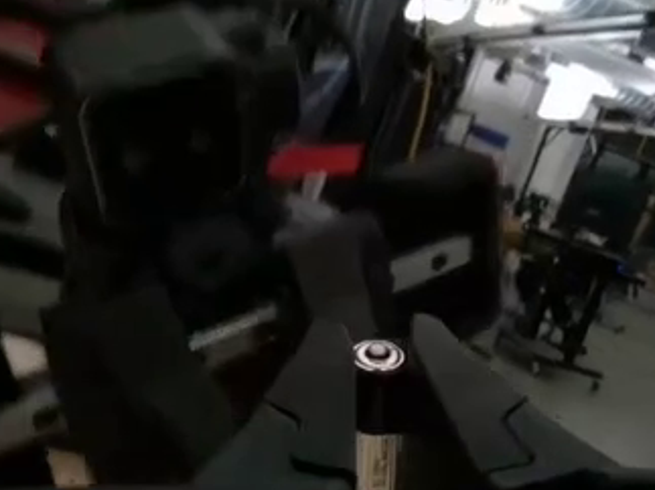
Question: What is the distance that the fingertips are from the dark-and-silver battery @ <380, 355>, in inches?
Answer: About 0.5 in.

